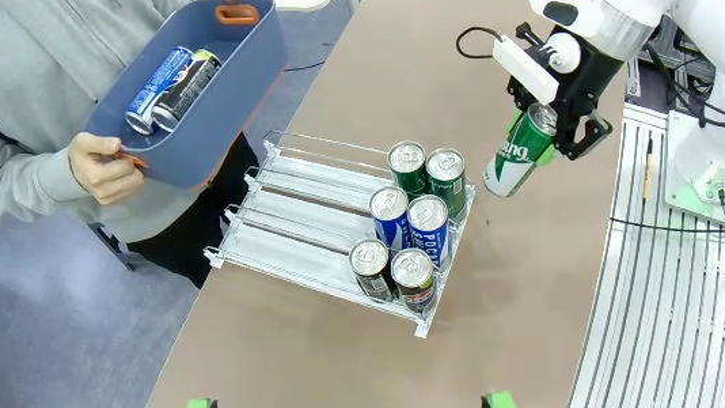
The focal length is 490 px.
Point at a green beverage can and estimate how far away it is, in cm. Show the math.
Location: (445, 166)
Endpoints: (429, 184), (465, 184)
Apparent size = 465 - 429 = 36 px
Real size ≈ 4.8 cm
Distance from the camera = focal length * real size / apparent size = 490 * 4.8 / 36 = 65.3 cm
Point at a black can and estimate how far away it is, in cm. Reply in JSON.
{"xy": [170, 106], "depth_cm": 59.9}
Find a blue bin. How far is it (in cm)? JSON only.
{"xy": [194, 143], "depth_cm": 55.2}
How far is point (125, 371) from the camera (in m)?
1.748
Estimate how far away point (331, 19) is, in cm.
240.4
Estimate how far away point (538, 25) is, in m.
0.893
